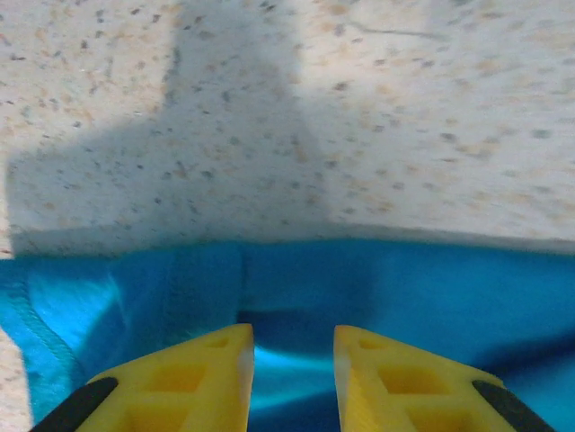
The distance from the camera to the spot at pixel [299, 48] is 0.105 m.
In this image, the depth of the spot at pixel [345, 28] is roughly 0.102 m.
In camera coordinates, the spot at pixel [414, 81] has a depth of 0.103 m.
